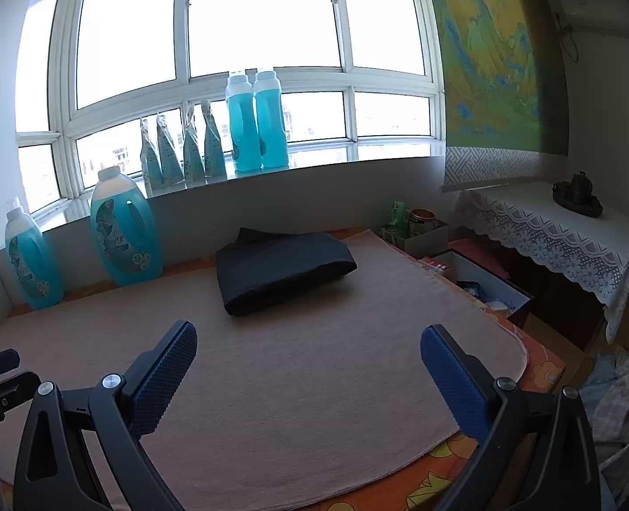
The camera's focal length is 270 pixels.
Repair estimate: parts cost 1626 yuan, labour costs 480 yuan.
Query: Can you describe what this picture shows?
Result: A black gripper reaches over a table with a pinkish cloth and a black pouch-like item on it, with bottles of blue liquid near a wide curved window.
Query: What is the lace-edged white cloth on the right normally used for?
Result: Covering a table
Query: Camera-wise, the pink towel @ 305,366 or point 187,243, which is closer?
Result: the pink towel @ 305,366
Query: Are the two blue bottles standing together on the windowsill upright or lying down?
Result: Upright
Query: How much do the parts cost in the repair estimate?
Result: The parts cost 1626 yuan.
